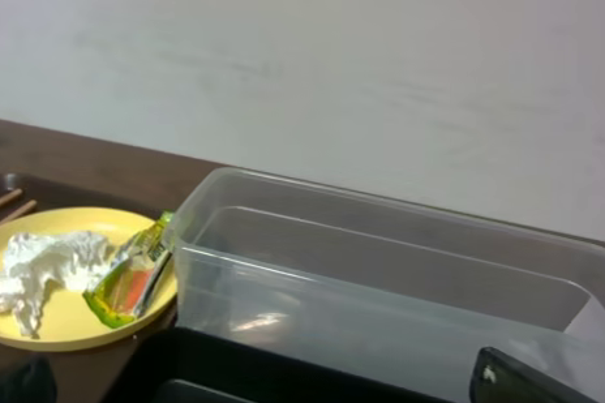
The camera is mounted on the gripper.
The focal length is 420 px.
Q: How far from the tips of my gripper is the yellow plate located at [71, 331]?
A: 257 millimeters
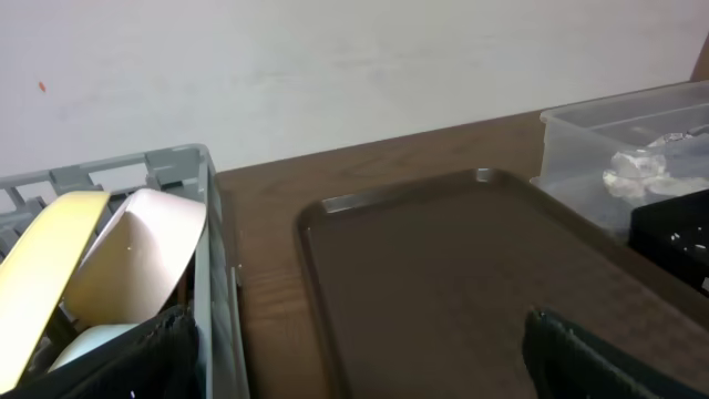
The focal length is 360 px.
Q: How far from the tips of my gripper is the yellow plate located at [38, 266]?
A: 140 millimeters
